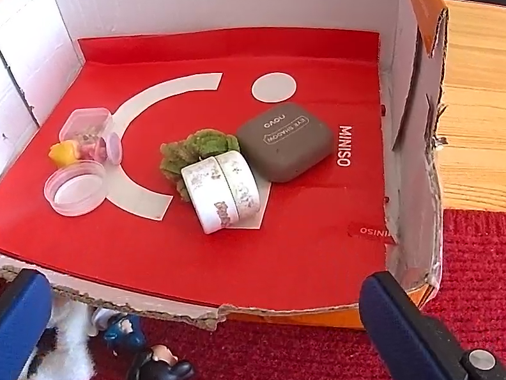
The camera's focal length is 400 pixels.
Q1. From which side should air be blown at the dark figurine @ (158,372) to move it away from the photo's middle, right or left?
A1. right

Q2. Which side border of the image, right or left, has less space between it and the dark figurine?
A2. left

